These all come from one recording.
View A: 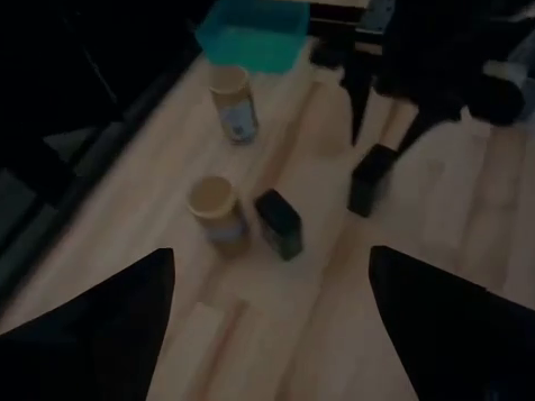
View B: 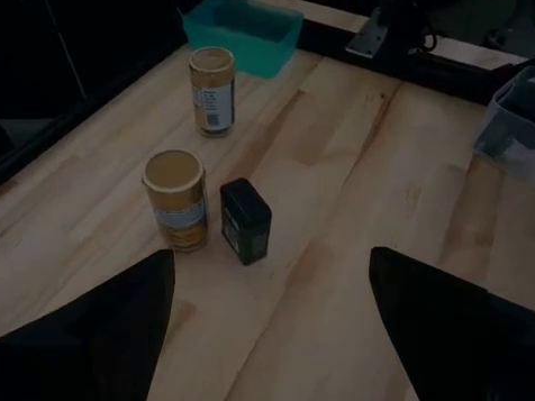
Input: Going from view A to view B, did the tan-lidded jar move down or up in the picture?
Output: up
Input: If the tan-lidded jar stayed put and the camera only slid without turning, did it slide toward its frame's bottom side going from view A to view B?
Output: yes
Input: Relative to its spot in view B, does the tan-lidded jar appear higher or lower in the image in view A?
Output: lower
